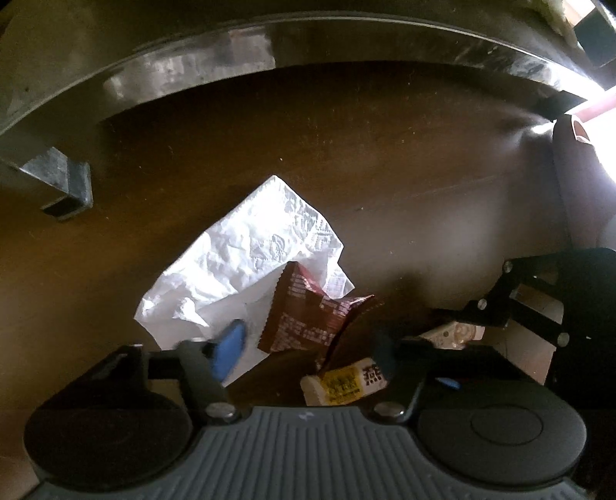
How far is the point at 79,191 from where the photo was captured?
0.151 meters

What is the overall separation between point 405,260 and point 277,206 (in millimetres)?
97

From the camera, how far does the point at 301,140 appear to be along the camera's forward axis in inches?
7.44

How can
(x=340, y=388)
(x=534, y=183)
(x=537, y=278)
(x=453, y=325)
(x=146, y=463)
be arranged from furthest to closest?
(x=534, y=183) > (x=453, y=325) > (x=340, y=388) > (x=537, y=278) > (x=146, y=463)

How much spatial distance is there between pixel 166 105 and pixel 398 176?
18.1 centimetres

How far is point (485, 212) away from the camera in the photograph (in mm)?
211

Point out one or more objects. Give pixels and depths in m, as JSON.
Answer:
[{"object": "dark brown wooden floor", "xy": [385, 162], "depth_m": 0.197}, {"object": "brown wrapper", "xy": [304, 315], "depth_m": 0.156}]

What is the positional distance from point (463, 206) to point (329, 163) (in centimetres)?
11.5

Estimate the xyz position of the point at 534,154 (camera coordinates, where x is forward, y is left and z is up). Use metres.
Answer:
(0.231, -0.254, 0.112)

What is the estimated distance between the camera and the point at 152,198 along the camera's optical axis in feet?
0.564

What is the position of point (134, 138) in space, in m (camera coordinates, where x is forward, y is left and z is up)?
(0.172, 0.126, 0.085)

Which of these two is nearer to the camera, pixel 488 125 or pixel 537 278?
pixel 537 278

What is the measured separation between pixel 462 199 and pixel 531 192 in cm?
10.9

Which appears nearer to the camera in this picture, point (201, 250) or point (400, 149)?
point (201, 250)

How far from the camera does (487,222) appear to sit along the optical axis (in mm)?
211

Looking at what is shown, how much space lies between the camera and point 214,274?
0.158m

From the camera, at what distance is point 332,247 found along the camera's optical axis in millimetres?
179

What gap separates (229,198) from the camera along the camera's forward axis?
0.180m
